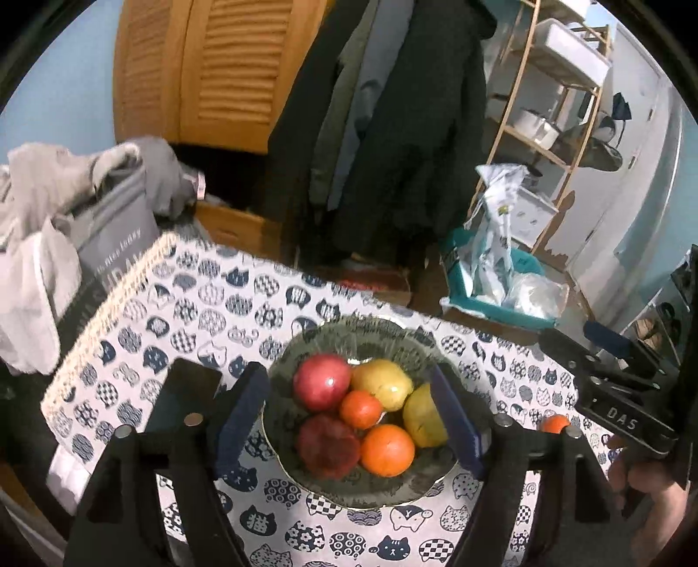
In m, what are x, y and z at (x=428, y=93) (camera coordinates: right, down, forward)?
(0.152, -0.375, 0.379)

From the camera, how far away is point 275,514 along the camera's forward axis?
0.21 metres

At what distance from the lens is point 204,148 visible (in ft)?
2.34

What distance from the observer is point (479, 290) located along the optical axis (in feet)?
2.01

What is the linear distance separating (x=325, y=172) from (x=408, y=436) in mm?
502

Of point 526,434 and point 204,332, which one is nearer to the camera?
point 526,434

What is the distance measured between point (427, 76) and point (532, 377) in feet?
1.94

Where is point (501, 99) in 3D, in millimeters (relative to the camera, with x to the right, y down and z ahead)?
(476, -602, 557)

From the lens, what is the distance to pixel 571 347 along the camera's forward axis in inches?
4.81

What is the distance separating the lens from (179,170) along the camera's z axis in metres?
0.68

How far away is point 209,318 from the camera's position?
35.2cm

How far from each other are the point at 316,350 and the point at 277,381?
84mm

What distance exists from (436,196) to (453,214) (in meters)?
0.06

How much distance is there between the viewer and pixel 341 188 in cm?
52.7

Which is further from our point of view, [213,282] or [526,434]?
[213,282]

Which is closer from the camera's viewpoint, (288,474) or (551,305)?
(288,474)

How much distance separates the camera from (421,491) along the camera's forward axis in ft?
0.72
